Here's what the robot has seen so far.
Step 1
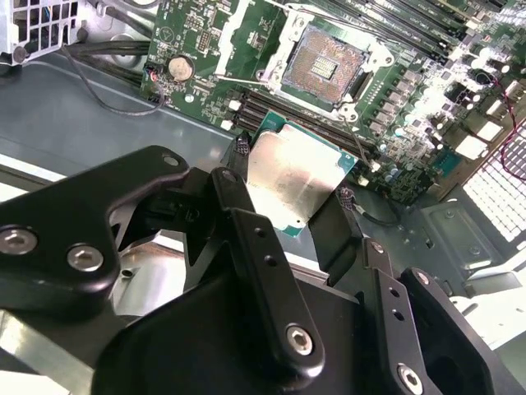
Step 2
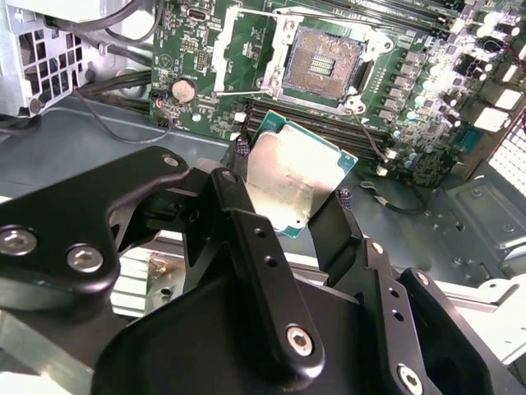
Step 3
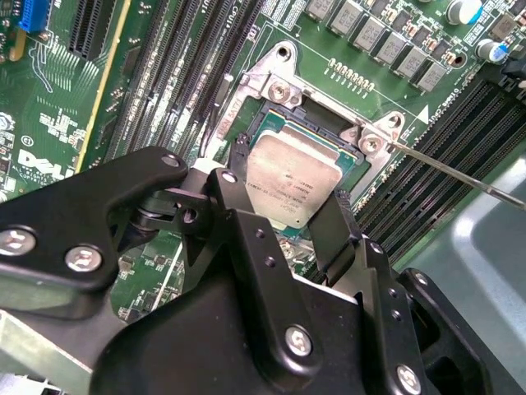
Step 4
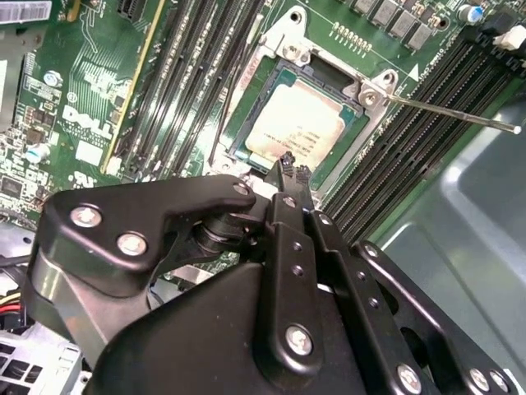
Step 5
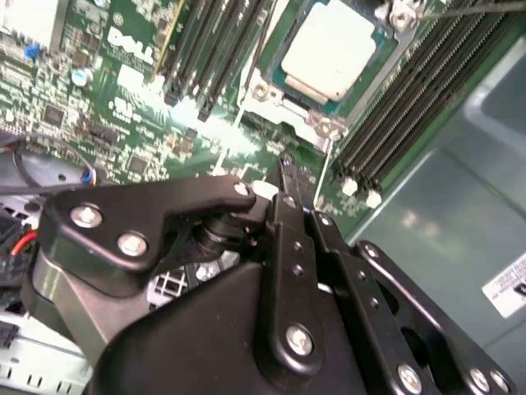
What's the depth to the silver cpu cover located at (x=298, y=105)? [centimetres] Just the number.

19.7

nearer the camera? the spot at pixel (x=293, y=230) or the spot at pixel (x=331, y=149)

spot at pixel (x=293, y=230)

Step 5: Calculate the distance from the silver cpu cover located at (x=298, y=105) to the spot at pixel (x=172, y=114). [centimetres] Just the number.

7.9

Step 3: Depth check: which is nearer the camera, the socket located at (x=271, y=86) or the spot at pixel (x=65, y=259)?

spot at pixel (x=65, y=259)

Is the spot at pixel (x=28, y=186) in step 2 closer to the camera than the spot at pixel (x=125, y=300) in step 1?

Yes

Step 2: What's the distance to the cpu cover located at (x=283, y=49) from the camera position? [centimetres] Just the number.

26.6

